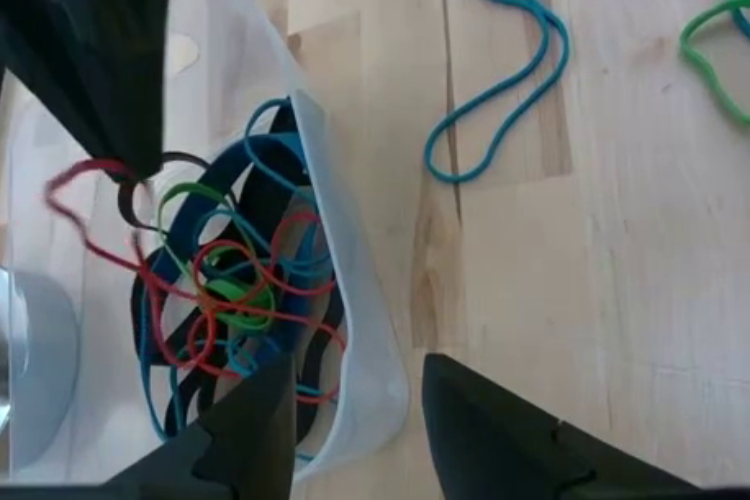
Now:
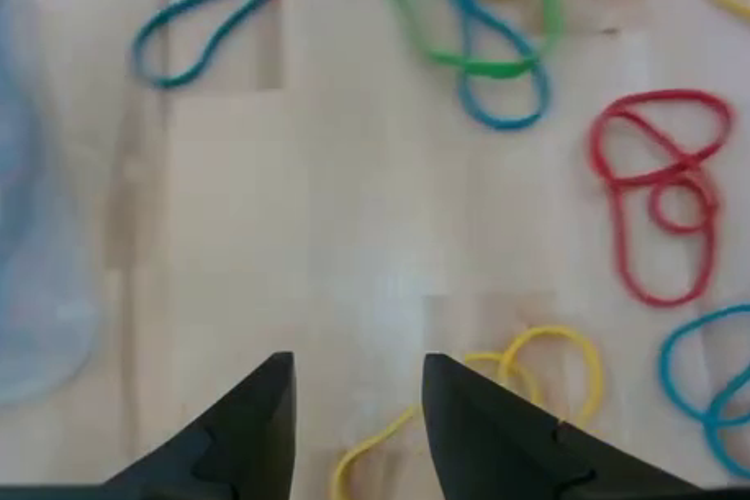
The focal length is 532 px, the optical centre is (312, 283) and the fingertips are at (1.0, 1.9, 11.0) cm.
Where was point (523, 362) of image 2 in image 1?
out of view
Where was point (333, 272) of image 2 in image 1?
[636, 353]
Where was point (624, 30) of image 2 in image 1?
out of view
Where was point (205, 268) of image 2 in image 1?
[505, 347]
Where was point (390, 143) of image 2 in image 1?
[700, 216]
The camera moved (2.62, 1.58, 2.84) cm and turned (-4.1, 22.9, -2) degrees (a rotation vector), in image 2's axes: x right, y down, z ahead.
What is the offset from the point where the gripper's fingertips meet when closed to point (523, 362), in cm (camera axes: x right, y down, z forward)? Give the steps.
Match in image 1: out of view, so can't triangulate
Depth ≈ 17.0 cm
Right of the camera = (x - centre x) · depth / focal length = (523 - 312) · 17.0 / 532 = 6.7 cm
Down from the camera = (y - centre y) · depth / focal length = (362 - 283) · 17.0 / 532 = 2.5 cm
Offset = (right, down, depth) - fingertips = (6.7, 2.5, 17.0) - (1.0, 1.9, 11.0) = (5.7, 0.6, 6.0) cm
Between the fingers? no
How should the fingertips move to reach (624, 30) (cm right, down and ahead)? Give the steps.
Match in image 1: out of view, so can't triangulate
Depth ≈ 18.7 cm
Right of the camera ≈ 11.1 cm
Down from the camera ≈ -9.0 cm
Offset = (right, down, depth) - fingertips = (11.1, -9.0, 18.7) - (1.0, 1.9, 11.0) = (10.1, -10.9, 7.7) cm
Between the fingers? no
